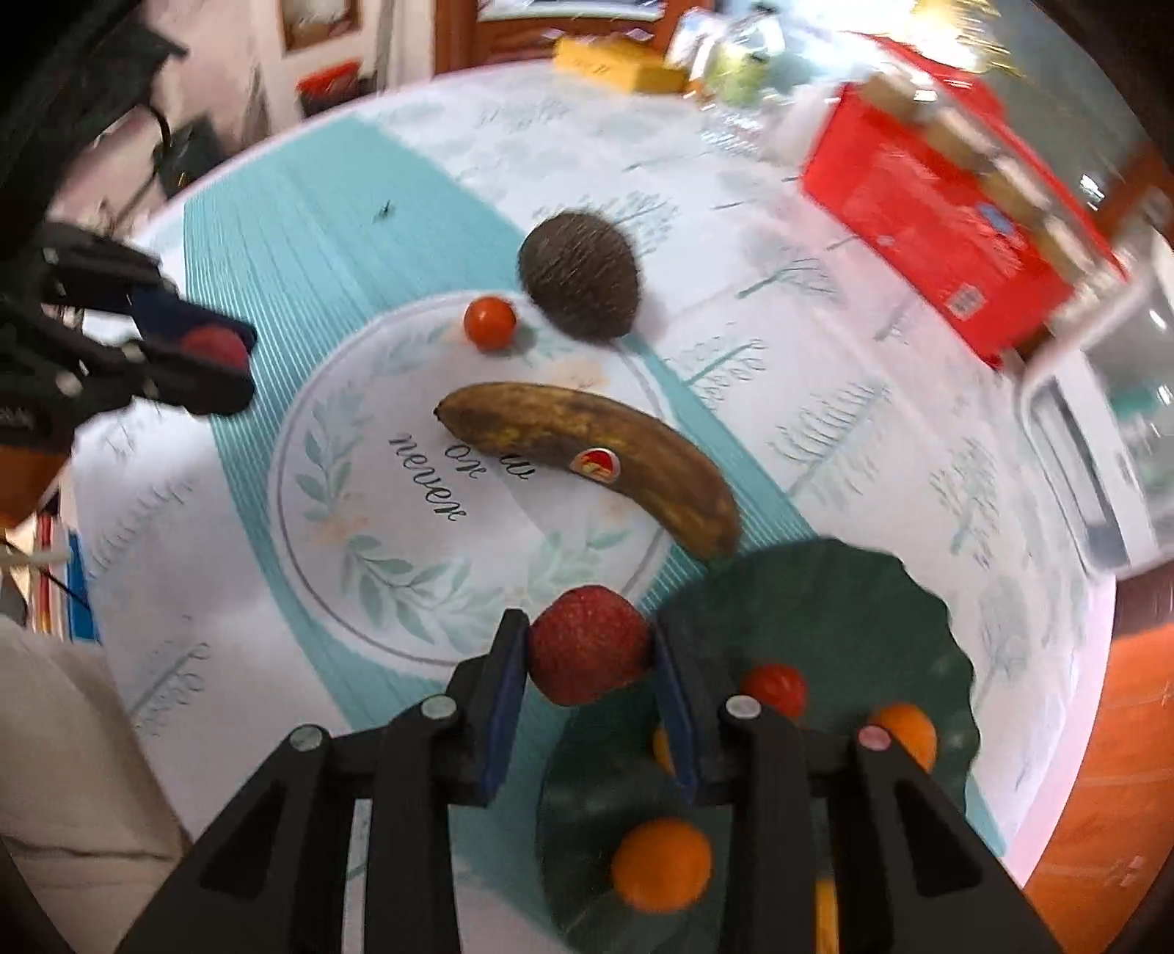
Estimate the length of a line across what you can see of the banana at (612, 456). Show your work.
Actual size ≈ 12.9 cm
Edge pixels: (469, 386), (739, 520)
Size in the image = √((739 − 469)² + (520 − 386)²) = 301 px
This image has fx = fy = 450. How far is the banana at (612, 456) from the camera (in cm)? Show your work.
Depth = focal length × actual size / size in the image = 450 × 12.9 / 301 = 19.3 cm
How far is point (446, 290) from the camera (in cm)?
23.1
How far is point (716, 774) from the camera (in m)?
0.066
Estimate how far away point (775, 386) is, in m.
0.241
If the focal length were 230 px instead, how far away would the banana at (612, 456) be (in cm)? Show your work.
Depth = focal length × actual size / size in the image = 230 × 12.9 / 301 = 9.9 cm
